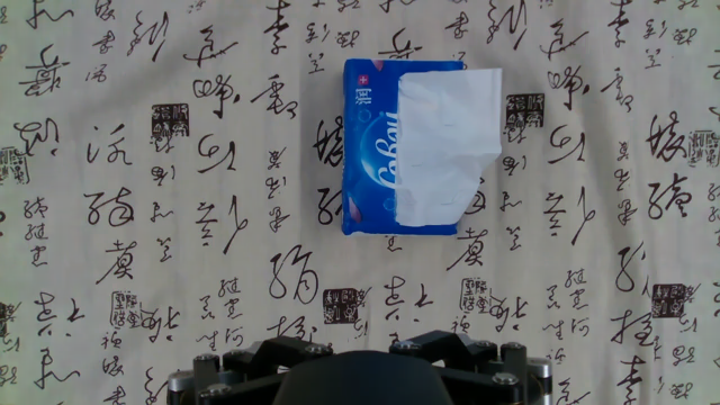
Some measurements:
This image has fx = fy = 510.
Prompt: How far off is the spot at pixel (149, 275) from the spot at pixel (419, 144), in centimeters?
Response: Roughly 25.6 cm.

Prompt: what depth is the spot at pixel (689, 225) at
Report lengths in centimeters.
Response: I'd say 44.8 cm.

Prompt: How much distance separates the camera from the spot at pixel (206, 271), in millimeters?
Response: That's 441 mm.

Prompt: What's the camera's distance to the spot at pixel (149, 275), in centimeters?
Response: The depth is 44.0 cm.

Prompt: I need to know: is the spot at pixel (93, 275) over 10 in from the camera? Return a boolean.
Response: true

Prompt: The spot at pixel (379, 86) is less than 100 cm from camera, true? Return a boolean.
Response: true

